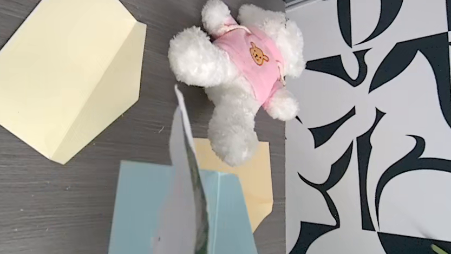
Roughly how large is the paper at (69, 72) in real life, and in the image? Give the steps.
Physical span ≈ 21.9 cm
Edges: (17, 136), (124, 7)
Apparent span = √((124 − 17)² + (136 − 7)²) = 168 px
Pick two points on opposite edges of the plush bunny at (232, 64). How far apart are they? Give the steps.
Physical span ≈ 20.3 cm
Edges: (199, 28), (284, 120)
Apparent span = √((284 − 199)² + (120 − 28)²) = 125 px
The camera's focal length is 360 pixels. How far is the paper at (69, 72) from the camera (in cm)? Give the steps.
Distance = focal length × physical span ÷ apparent span = 360 × 21.9 ÷ 168 = 46.9 cm
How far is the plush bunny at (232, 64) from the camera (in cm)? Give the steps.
Distance = focal length × physical span ÷ apparent span = 360 × 20.3 ÷ 125 = 58.5 cm
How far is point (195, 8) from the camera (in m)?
0.620
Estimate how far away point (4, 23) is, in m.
0.402
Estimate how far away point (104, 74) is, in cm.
47.7
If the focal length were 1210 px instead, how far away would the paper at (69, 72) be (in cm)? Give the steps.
Distance = focal length × physical span ÷ apparent span = 1210 × 21.9 ÷ 168 = 157.7 cm
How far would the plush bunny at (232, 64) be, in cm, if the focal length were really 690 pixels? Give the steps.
Distance = focal length × physical span ÷ apparent span = 690 × 20.3 ÷ 125 = 112.1 cm
